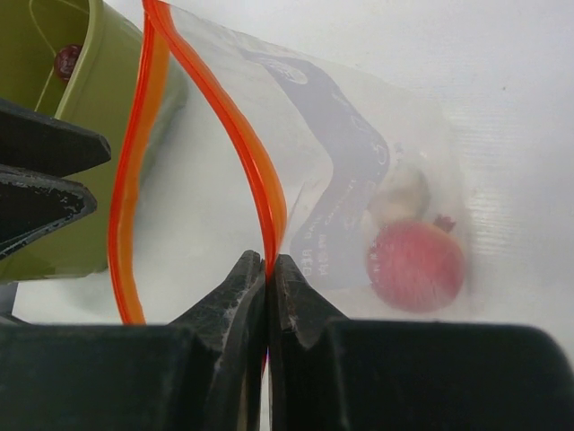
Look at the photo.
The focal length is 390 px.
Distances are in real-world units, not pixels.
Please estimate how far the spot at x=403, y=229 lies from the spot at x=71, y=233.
15.1 inches.
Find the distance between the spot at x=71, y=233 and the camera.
18.2 inches.
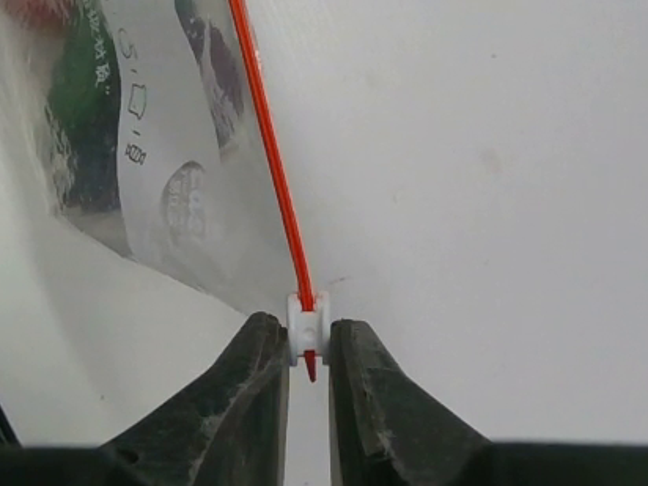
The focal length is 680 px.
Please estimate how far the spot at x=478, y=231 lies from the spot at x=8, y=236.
12.0 inches.
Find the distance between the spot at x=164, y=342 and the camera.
16.1 inches.
